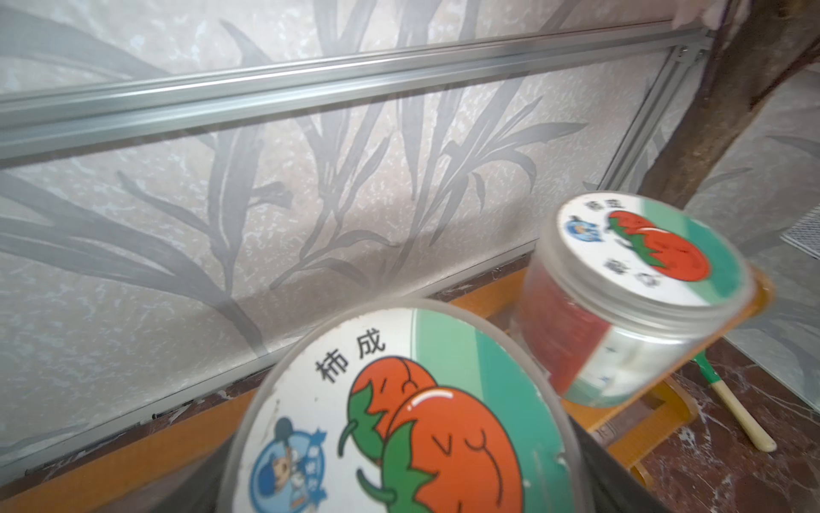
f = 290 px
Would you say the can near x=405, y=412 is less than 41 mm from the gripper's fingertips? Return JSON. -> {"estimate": true}
